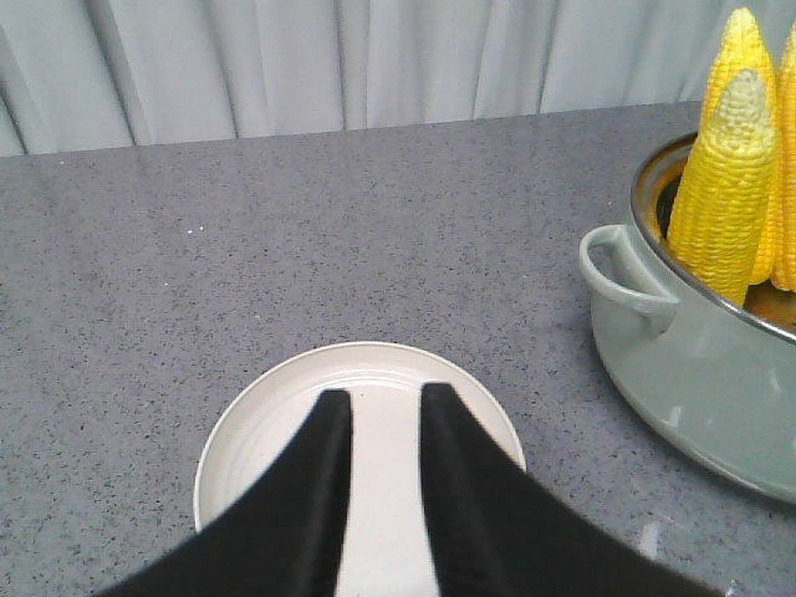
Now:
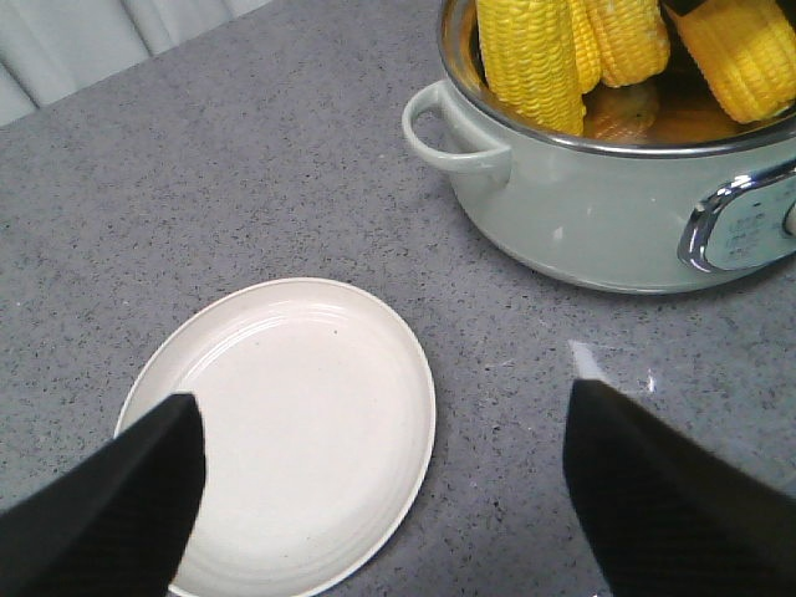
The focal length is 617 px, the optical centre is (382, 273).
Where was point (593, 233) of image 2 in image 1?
[735, 409]
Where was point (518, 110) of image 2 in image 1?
[693, 271]
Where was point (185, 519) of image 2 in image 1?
on the gripper
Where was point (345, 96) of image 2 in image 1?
[504, 215]
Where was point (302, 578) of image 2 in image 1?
out of view
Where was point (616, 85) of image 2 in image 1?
[785, 288]
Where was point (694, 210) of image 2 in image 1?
out of view
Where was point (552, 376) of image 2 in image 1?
[644, 539]
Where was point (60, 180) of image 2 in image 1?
[235, 200]
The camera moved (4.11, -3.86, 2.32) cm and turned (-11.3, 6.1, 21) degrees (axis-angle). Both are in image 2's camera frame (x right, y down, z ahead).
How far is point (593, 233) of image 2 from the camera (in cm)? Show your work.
Same point in image 1: (735, 409)
Lens distortion: small
With the camera's turn undone = (735, 409) rotated by (11.3, -6.1, -21) degrees = (655, 168)
Disparity in y = 168 - 233 = -65 px
Pixels from centre = 168 - 273 = -105 px
Depth = (focal length * move down - pixels from centre * move ahead) / disparity = (617 * (-3.86) - (-105) * 2.32) / (-65) = (-2381.62 - (-243.6)) / (-65) = -2138.02 / (-65) = 32.9 cm
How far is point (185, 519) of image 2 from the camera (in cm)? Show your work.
Same point in image 1: it moves with the camera, so can't triangulate
Depth ~ 10.1 cm
